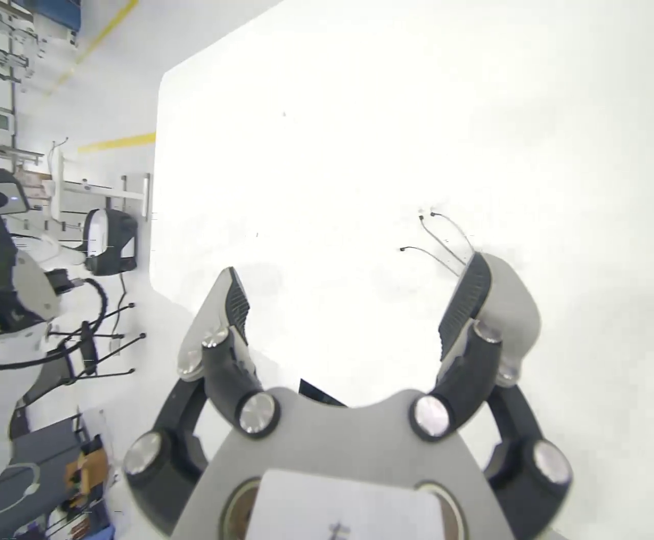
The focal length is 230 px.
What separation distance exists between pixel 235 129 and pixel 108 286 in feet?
13.16

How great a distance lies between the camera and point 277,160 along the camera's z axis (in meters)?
0.38

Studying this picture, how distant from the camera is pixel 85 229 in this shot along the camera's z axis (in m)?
2.29

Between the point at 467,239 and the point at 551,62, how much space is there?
16.3 cm

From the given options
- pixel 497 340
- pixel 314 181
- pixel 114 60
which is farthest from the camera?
pixel 114 60

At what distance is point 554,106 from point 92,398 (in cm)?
569.5

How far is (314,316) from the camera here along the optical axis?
339mm

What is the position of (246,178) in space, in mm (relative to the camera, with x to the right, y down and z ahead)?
(-187, -138, 423)

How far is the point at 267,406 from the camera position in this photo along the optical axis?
0.193ft

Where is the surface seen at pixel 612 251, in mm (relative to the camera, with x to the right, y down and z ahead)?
(208, -1, 178)

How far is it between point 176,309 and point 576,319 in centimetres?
267.7

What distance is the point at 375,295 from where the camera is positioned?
0.941 feet

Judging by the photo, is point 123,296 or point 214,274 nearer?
point 214,274

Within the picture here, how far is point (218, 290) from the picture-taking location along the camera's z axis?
0.330 ft

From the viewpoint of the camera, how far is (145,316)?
250.3 cm

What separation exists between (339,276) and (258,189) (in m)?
0.23

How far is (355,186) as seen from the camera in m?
0.30

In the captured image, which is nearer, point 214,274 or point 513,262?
point 513,262

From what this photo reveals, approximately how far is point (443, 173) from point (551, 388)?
0.724 feet

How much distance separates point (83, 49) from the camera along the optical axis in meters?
3.33

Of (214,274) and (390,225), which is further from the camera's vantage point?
(214,274)

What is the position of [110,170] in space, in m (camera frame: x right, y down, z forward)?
(-2.987, -1.038, 2.881)

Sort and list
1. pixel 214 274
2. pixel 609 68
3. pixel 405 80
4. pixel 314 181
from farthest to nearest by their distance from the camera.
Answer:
pixel 214 274
pixel 314 181
pixel 405 80
pixel 609 68
